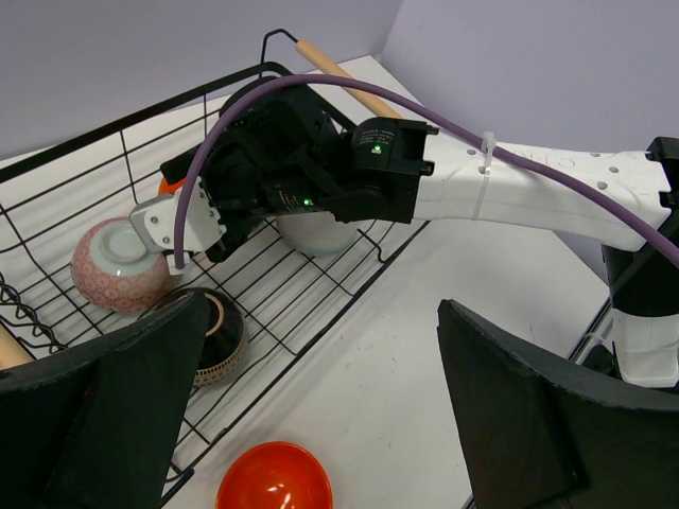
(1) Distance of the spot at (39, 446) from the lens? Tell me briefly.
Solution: In this image, the depth of the spot at (39, 446) is roughly 67 millimeters.
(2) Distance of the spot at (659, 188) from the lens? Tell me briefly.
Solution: In this image, the depth of the spot at (659, 188) is roughly 291 millimeters.
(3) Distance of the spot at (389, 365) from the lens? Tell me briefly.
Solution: In this image, the depth of the spot at (389, 365) is roughly 560 millimeters.
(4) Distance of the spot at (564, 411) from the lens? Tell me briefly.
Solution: In this image, the depth of the spot at (564, 411) is roughly 66 millimeters.
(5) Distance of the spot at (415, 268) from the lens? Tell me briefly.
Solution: In this image, the depth of the spot at (415, 268) is roughly 655 millimeters.
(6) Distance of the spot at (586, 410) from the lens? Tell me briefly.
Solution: In this image, the depth of the spot at (586, 410) is roughly 60 millimeters.
